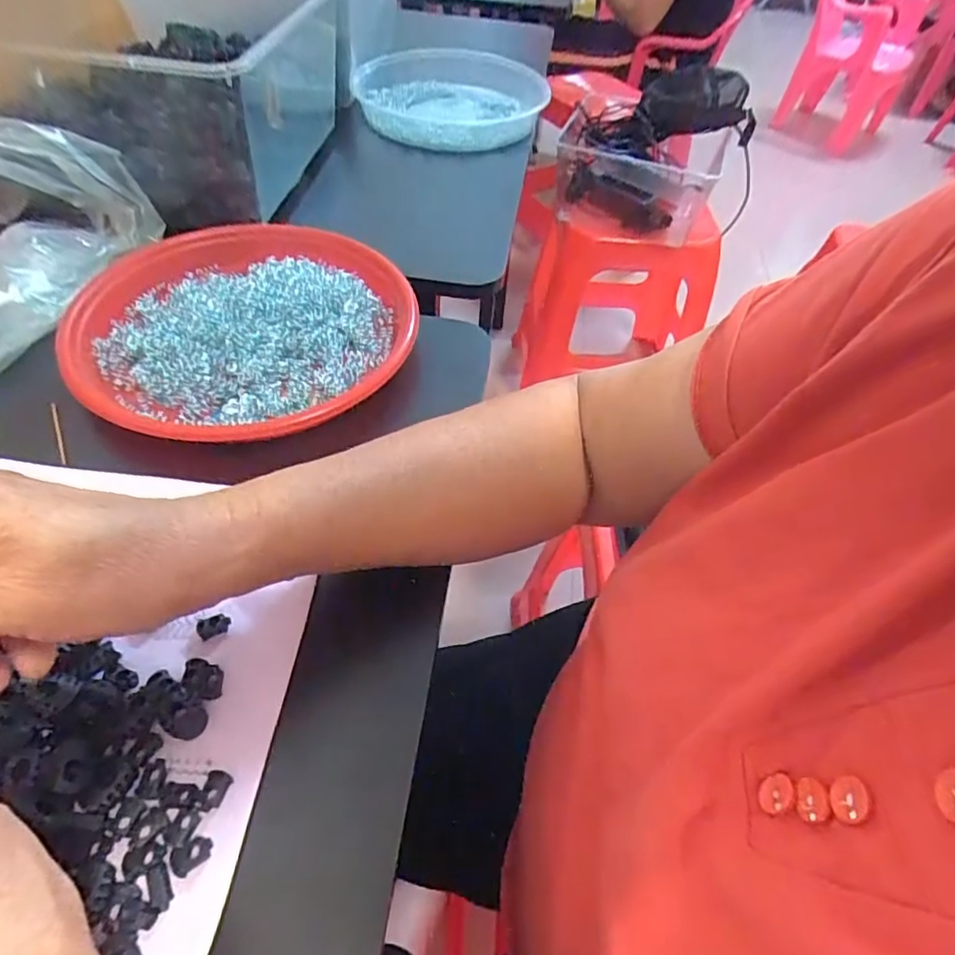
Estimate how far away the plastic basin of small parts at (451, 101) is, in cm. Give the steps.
Endpoints: (351, 92), (550, 92)
True size ≈ 24.5 cm
Apparent size = 550 − 351 = 199 px
Focal length ≈ 590 px
Depth = focal length × true size / apparent size = 590 × 24.5 / 199 = 72.6 cm
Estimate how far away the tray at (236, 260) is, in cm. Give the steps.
Endpoints: (56, 332), (416, 332)
True size ≈ 26.4 cm
Apparent size = 416 − 56 = 360 px
Depth = focal length × true size / apparent size = 590 × 26.4 / 360 = 43.3 cm
